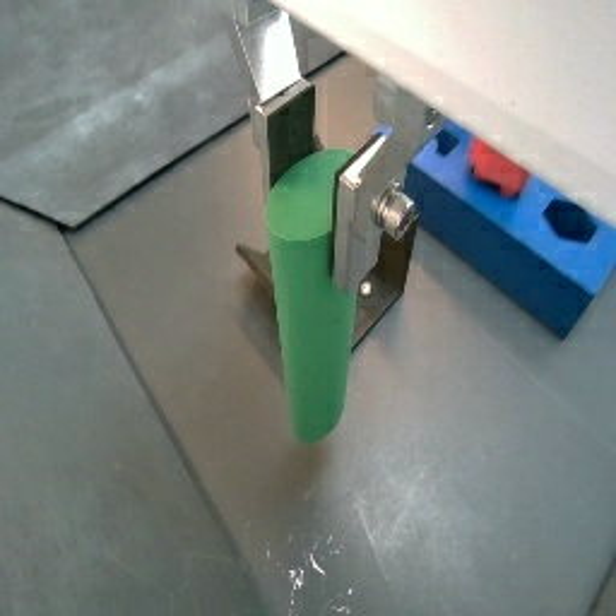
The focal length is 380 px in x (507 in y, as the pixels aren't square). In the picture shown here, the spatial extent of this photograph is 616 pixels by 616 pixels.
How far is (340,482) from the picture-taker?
28.4 cm

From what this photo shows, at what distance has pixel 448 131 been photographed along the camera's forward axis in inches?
15.36

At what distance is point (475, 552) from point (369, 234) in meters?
0.221

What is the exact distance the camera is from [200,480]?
0.291 m

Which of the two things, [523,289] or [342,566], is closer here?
[342,566]

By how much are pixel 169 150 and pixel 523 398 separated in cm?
42.6

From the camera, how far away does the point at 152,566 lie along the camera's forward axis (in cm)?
22.1

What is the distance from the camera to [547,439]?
290 millimetres

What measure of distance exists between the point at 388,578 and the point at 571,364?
0.209 metres

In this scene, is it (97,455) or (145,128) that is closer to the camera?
(97,455)

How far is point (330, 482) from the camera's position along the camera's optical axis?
284 mm

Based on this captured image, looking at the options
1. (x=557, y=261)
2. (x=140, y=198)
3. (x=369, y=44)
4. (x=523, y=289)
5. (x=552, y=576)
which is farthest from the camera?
(x=140, y=198)

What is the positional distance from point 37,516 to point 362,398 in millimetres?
227

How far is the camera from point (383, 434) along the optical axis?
0.299 m

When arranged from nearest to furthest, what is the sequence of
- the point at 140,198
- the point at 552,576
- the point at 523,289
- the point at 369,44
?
the point at 369,44 < the point at 552,576 < the point at 523,289 < the point at 140,198

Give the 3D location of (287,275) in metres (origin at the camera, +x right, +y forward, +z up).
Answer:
(-0.005, 0.146, 0.009)

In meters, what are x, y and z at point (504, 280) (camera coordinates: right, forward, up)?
(0.189, 0.347, 0.019)

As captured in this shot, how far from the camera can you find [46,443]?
238 mm

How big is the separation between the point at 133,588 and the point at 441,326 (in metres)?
0.279

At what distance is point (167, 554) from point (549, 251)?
335 mm

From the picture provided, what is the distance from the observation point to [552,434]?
0.291 m

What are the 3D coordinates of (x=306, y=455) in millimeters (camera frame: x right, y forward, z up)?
(5, 294, -87)
